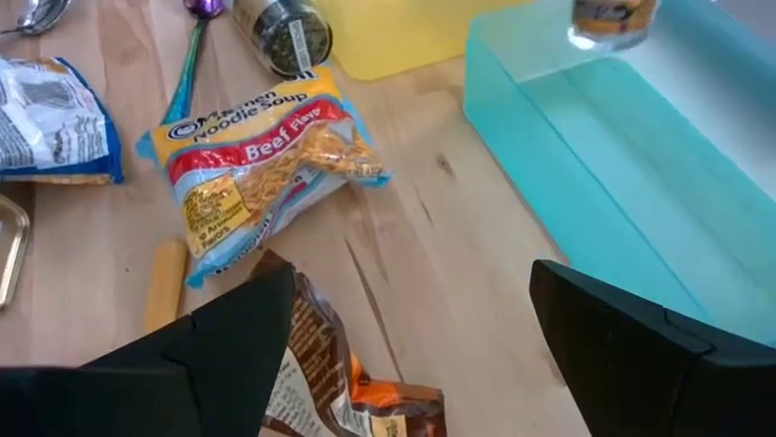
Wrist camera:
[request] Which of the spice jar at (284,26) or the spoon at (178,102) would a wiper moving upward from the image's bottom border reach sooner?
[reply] the spoon
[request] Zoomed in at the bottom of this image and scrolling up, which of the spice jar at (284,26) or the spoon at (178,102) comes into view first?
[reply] the spoon
